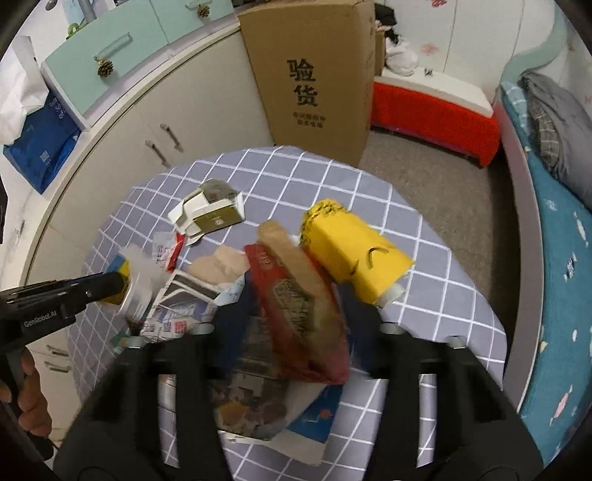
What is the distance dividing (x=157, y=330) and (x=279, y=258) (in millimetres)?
98

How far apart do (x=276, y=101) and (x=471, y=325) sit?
39.53 inches

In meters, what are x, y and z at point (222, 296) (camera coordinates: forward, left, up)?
(0.158, 0.056, -0.051)

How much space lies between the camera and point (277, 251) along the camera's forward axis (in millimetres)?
120

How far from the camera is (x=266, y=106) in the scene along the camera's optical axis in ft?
3.06

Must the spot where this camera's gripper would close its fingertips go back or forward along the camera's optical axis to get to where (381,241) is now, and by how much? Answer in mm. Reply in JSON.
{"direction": "forward", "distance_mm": 38}

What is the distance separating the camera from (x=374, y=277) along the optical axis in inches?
5.75

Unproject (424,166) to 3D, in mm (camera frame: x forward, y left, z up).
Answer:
(1090, -698, 339)

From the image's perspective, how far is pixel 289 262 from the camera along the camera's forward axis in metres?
0.11

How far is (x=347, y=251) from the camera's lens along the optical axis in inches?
6.28

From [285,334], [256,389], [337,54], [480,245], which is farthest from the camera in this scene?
[480,245]

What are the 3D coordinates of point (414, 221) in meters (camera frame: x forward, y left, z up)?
(0.214, -0.120, 0.007)

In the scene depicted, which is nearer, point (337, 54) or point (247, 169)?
point (247, 169)

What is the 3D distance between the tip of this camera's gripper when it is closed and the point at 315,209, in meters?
0.08

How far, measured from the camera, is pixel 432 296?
177 millimetres

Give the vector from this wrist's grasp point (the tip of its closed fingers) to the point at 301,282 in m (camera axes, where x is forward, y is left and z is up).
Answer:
(-0.029, -0.001, 0.012)

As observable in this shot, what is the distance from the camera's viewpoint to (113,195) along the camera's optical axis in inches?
18.18

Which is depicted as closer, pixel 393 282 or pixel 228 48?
pixel 393 282

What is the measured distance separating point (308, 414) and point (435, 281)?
160 millimetres

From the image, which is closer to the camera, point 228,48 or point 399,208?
point 399,208

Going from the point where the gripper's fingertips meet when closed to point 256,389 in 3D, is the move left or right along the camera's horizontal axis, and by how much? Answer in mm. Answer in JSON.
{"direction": "left", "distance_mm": 27}

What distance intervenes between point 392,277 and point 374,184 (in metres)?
0.13

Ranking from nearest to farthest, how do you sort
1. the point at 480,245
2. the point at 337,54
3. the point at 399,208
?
the point at 399,208 → the point at 337,54 → the point at 480,245

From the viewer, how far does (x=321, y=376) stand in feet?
0.33

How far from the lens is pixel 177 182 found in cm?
29.2

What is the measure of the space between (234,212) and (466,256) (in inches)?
41.37

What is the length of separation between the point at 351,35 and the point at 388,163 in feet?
2.43
